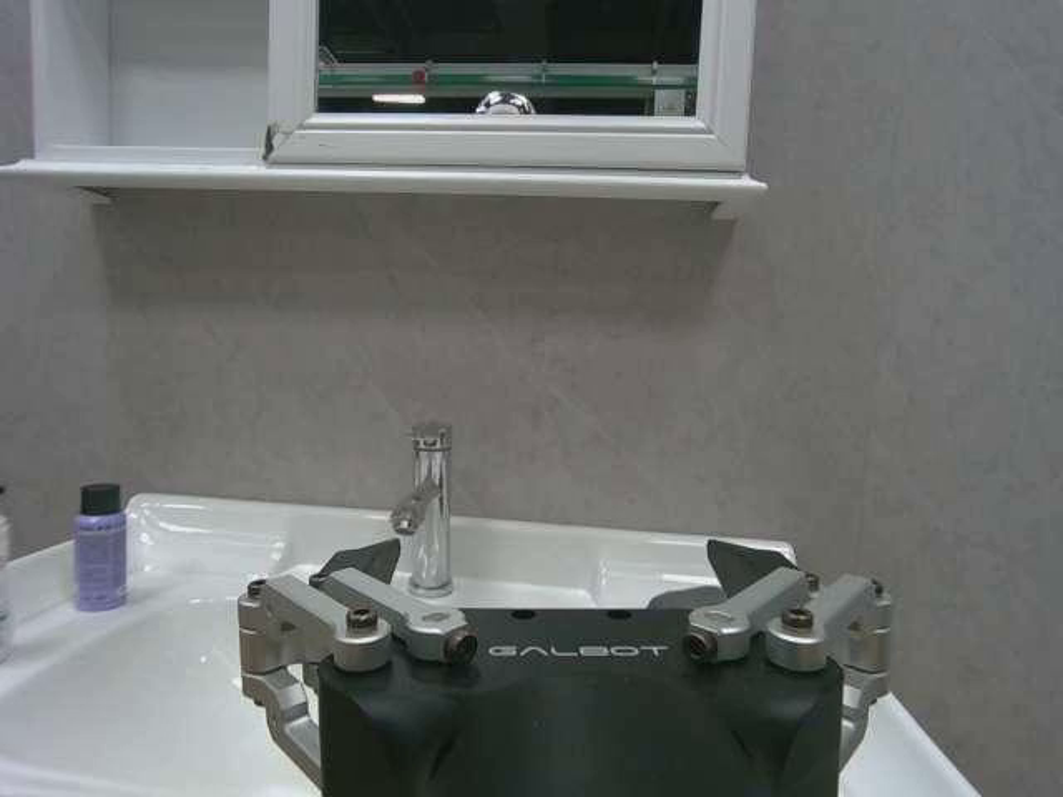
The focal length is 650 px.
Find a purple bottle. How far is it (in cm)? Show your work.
Location: (100, 548)
Edges: (100, 484), (100, 610)
Size in the image = 610 − 484 = 126 px
Real size ≈ 12.4 cm
Depth = focal length × real size ÷ size in the image = 650 × 12.4 ÷ 126 = 64.0 cm
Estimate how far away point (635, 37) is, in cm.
65.6
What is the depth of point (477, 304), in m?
0.767
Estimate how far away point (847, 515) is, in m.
0.744
